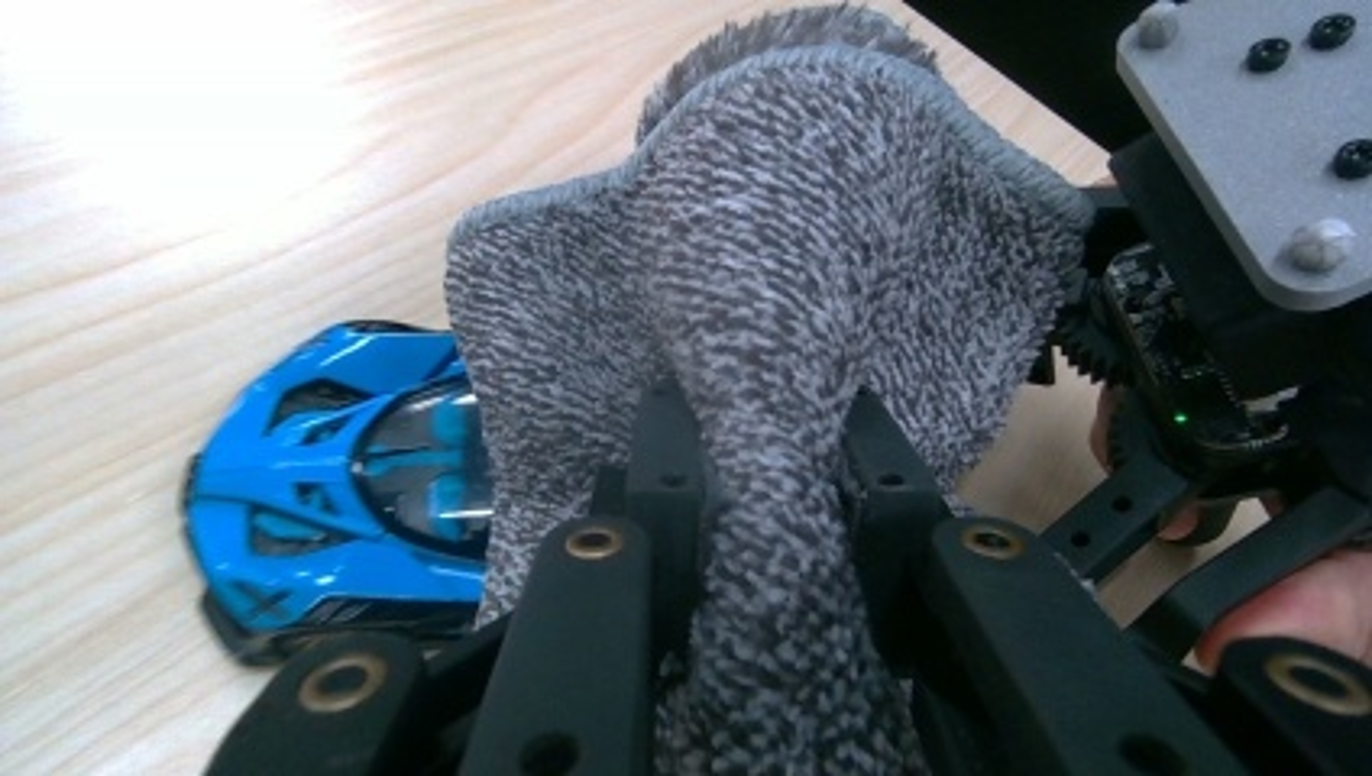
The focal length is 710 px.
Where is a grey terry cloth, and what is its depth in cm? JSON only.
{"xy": [778, 324], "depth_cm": 8.5}
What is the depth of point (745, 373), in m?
0.083
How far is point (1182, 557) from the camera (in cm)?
21.4
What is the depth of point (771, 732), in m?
0.068
